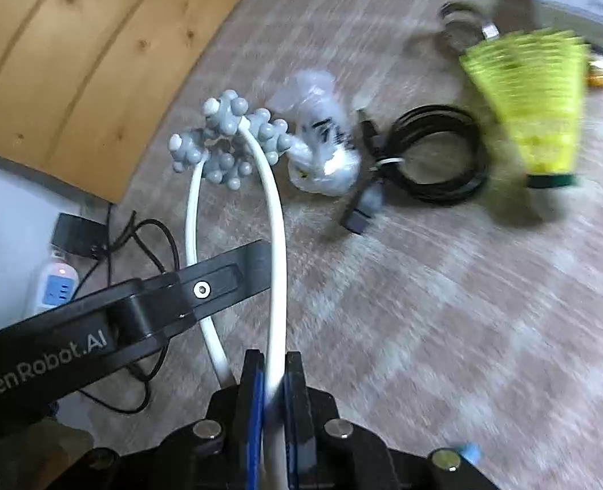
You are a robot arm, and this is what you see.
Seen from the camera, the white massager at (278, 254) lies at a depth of 12cm.
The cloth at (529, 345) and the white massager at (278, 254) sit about 11cm from each other.
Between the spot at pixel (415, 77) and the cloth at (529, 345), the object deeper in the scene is the spot at pixel (415, 77).
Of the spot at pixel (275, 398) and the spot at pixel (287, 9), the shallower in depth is the spot at pixel (275, 398).
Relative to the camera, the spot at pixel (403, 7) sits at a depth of 20cm.
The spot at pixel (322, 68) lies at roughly 22cm from the camera.
